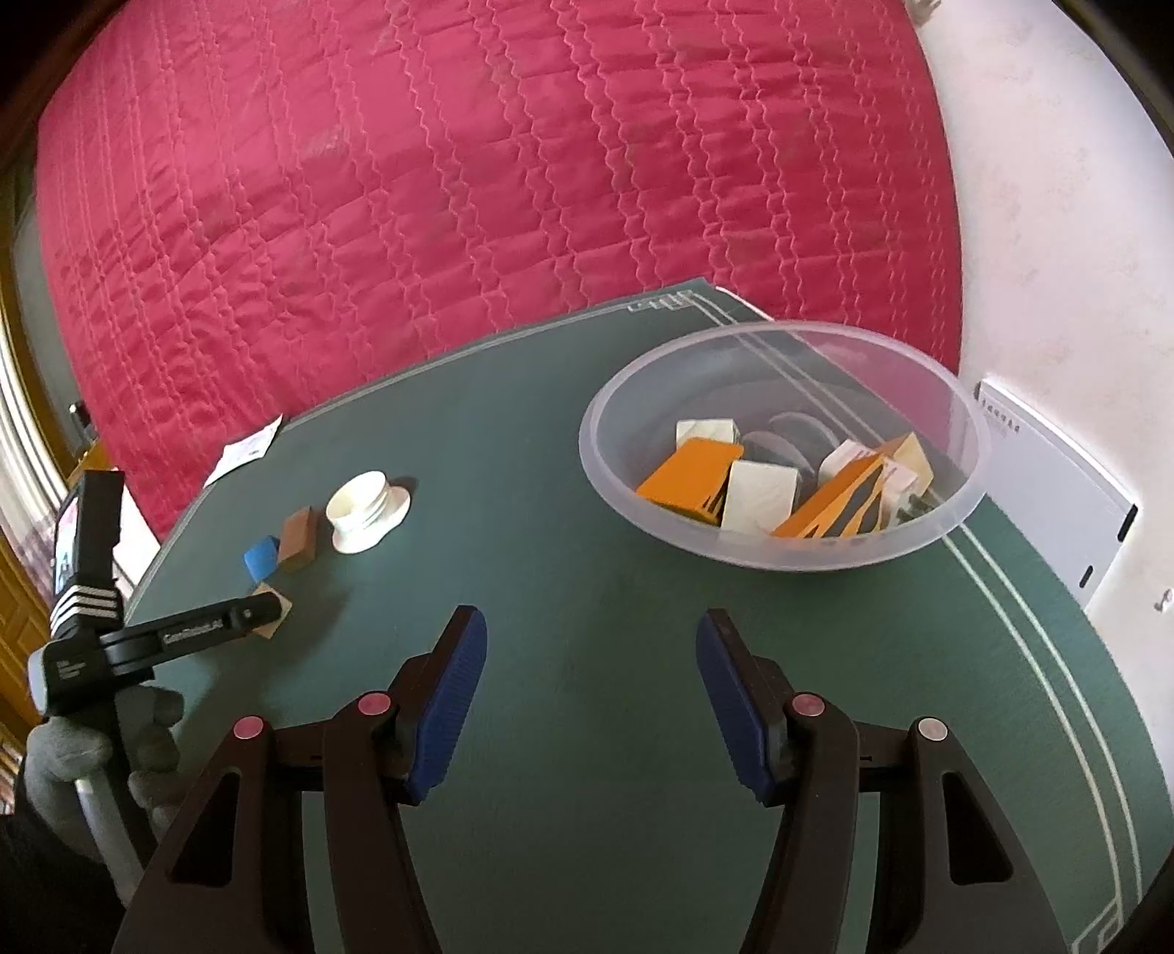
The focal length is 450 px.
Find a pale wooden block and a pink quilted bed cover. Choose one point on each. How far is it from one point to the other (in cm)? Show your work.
Pale wooden block: pixel (719, 428), depth ≈ 22.2 cm
Pink quilted bed cover: pixel (287, 203), depth ≈ 41.1 cm
Difference in the image plane ≈ 59.3 cm
Depth difference = 41.1 - 22.2 = 18.9 cm
Total distance = sqrt(difference in the image plane^2 + depth difference^2) = sqrt(59.3^2 + 18.9^2) = 62.2 cm
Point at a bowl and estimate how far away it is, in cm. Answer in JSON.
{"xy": [797, 385], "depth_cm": 28.5}
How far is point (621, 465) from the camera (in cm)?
23.4
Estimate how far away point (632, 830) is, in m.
0.116
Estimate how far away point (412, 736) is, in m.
0.067
